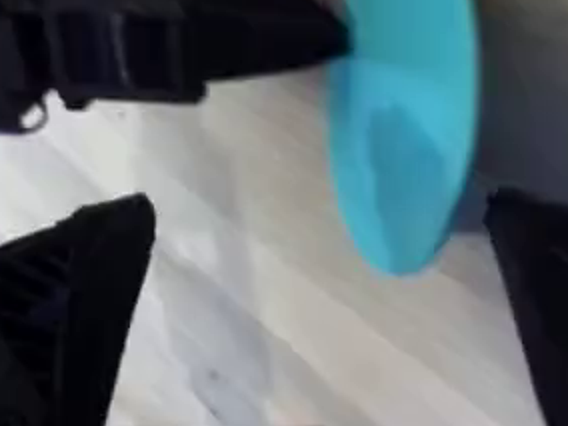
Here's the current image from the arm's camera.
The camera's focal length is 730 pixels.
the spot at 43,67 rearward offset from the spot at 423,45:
3.9 centimeters
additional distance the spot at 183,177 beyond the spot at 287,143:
7.5 centimeters
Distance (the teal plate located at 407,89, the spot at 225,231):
18.1 centimeters
